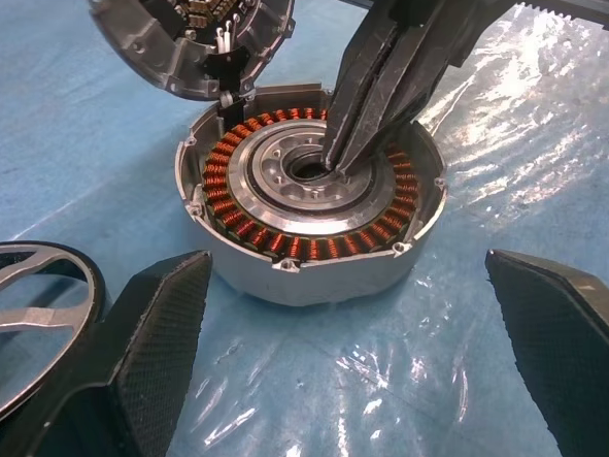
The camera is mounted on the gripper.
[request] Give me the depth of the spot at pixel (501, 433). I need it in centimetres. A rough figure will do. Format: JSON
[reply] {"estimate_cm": 12}
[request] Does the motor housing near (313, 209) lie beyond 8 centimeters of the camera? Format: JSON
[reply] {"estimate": true}
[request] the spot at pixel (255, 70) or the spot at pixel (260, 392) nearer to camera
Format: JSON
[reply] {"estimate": "spot at pixel (260, 392)"}
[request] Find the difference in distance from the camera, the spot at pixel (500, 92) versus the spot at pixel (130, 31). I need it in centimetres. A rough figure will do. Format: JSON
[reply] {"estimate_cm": 12}
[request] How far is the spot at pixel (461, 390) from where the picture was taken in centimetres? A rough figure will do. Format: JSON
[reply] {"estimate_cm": 13}
